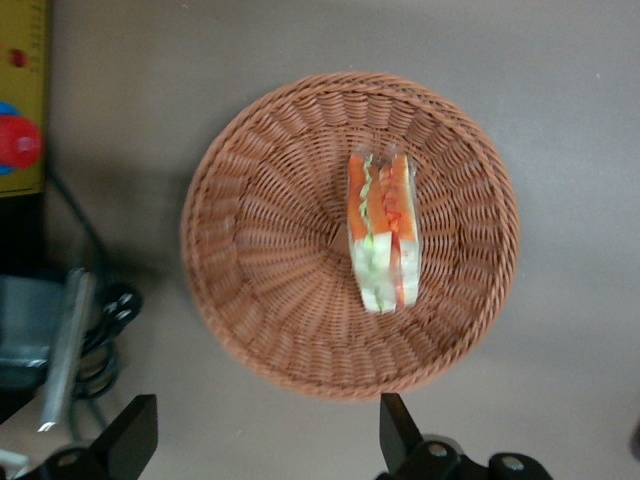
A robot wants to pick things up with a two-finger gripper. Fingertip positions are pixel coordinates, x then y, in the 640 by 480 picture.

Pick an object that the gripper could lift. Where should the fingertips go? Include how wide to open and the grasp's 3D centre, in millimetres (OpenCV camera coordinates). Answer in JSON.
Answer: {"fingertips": [[339, 257], [432, 249]], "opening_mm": 70, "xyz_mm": [47, 6, 290]}

